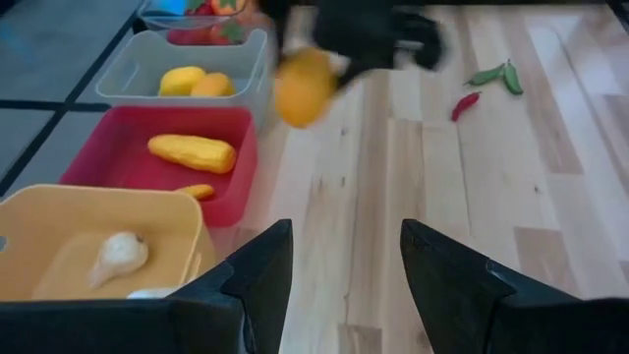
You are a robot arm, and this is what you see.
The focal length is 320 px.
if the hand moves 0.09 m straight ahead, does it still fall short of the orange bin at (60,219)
Yes.
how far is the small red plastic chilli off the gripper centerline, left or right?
For the small red plastic chilli: 0.189 m right.
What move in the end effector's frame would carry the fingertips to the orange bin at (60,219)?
Go 0.281 m left, 0.096 m down and 0.199 m forward.
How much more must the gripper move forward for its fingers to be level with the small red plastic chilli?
Something like 0.337 m.
